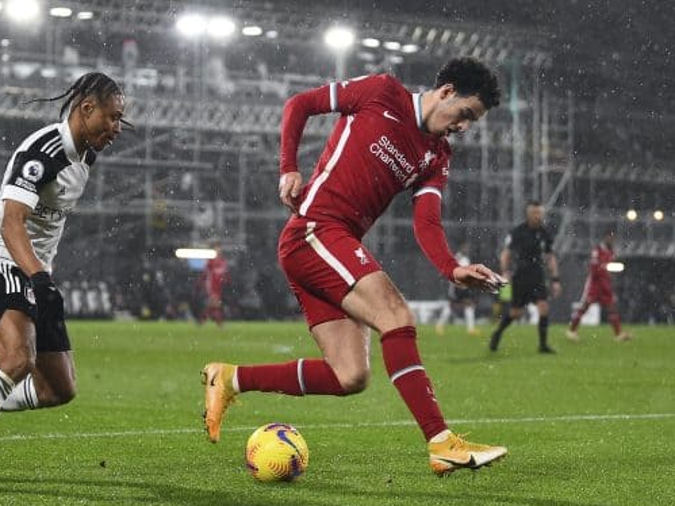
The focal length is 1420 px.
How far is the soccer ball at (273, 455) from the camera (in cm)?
598.4
